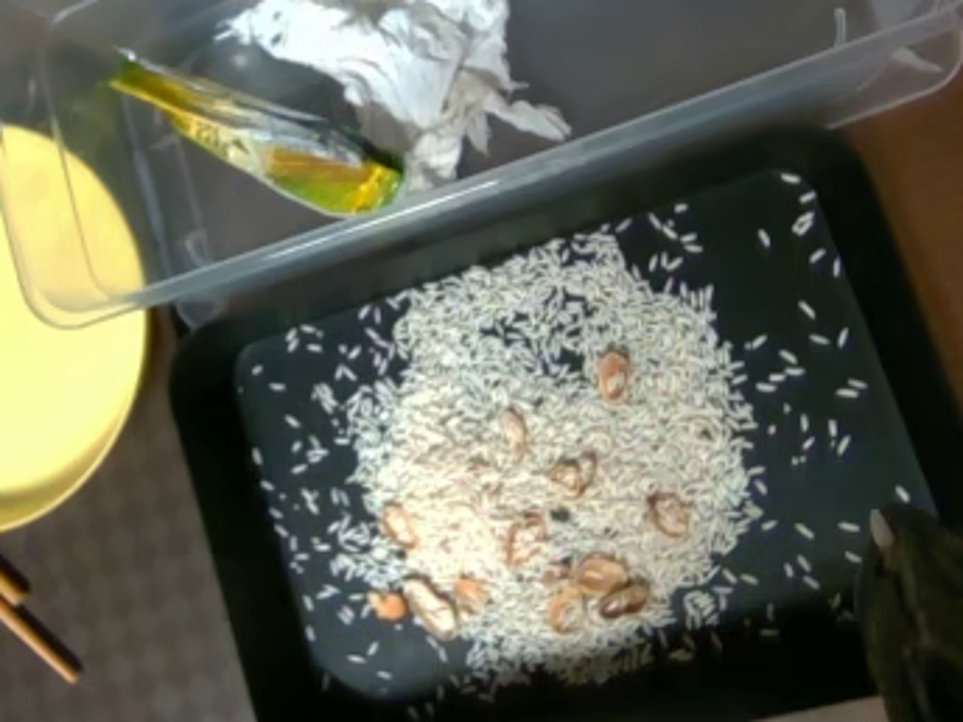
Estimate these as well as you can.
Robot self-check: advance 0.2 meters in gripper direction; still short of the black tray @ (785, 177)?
Yes

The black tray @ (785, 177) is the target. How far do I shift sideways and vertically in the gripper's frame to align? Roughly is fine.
Move the gripper 0.14 meters to the right and 0.05 meters down.

